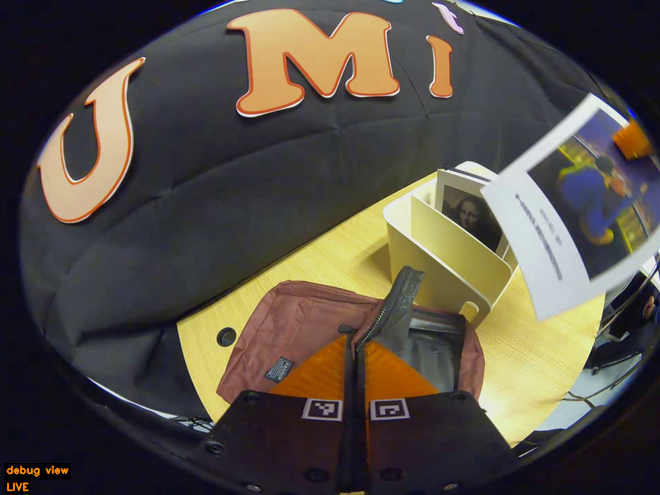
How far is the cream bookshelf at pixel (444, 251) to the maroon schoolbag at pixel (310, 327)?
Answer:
roughly 286 mm
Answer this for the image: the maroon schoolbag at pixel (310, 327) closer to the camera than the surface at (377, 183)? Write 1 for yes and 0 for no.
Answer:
1
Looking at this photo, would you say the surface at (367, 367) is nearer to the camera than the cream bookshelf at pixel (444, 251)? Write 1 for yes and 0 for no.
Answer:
1
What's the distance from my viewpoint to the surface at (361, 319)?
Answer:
roughly 329 mm
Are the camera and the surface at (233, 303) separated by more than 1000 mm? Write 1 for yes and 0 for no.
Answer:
0
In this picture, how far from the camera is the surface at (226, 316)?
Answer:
roughly 462 mm
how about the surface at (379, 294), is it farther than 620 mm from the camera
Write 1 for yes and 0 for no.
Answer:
0
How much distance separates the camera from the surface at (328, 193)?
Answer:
roughly 501 mm
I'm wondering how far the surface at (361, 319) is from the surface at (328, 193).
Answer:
roughly 329 mm
